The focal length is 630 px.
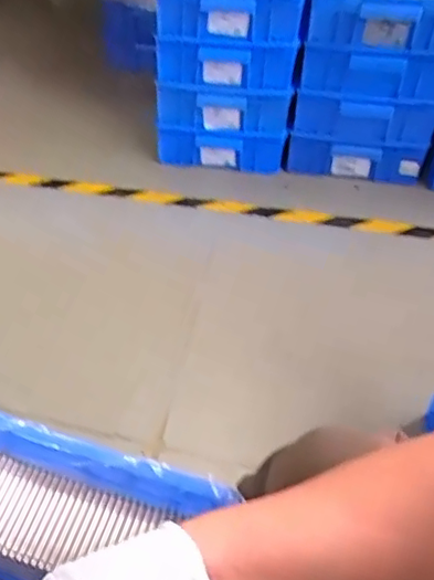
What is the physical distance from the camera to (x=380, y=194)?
4.763 ft

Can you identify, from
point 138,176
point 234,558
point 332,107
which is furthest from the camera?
point 138,176

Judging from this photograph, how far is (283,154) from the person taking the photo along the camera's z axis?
55.38 inches

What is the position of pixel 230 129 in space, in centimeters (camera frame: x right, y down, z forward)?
(2.4, -34.6, 137.7)

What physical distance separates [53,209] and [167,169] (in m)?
0.280

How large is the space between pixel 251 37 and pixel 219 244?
0.433 m

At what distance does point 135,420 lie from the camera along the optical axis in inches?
37.94

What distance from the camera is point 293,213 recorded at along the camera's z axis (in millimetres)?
1357

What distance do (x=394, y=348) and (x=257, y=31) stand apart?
2.405 ft

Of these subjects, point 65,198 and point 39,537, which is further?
point 65,198

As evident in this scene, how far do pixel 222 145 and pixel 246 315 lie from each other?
1.295 ft

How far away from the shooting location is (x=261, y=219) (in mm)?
1363

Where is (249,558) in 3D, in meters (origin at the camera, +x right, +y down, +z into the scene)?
(0.016, 0.148, 0.353)

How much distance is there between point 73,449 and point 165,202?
0.837 m

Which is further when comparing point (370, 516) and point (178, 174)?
point (178, 174)

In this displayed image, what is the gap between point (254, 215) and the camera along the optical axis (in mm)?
1364

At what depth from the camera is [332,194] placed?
1459 millimetres

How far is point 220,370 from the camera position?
156.0 cm

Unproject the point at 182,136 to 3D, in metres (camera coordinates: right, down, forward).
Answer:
(-0.080, -0.341, 1.402)

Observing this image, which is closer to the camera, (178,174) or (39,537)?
(39,537)

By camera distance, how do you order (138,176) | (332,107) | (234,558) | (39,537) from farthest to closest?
1. (138,176)
2. (332,107)
3. (39,537)
4. (234,558)

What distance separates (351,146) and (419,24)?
0.274 m

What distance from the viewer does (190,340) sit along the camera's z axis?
1550 mm
